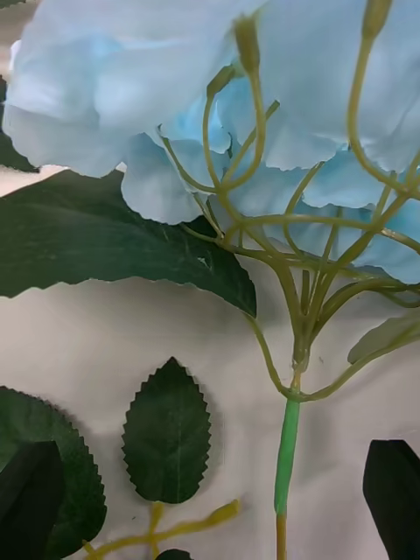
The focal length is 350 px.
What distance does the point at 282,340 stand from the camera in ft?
0.403

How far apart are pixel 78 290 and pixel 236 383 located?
6.7cm

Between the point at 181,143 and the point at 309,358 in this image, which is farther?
the point at 309,358

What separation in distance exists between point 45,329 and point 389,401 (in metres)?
0.125

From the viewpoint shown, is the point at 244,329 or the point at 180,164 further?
the point at 244,329

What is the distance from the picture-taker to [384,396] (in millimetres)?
119

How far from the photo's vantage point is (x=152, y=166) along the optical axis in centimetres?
9.7

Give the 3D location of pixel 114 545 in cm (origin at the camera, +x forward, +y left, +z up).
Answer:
(10.8, 2.9, -8.4)

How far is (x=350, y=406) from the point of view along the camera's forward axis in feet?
0.387

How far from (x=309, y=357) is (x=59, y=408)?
3.52 inches

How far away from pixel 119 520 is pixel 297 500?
0.059m

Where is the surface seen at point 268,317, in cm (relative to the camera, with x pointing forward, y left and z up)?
(12.5, -2.3, -1.3)

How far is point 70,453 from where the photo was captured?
111 mm

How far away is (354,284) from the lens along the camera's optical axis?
12.3 cm

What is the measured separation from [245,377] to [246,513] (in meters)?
0.043

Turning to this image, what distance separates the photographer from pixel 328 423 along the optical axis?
0.117m

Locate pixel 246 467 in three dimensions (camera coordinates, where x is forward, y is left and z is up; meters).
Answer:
(0.115, -0.014, -0.063)

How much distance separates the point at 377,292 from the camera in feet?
0.413

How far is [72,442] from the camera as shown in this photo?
0.112 metres

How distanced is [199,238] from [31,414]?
8.1 cm

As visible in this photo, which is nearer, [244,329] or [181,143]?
[181,143]
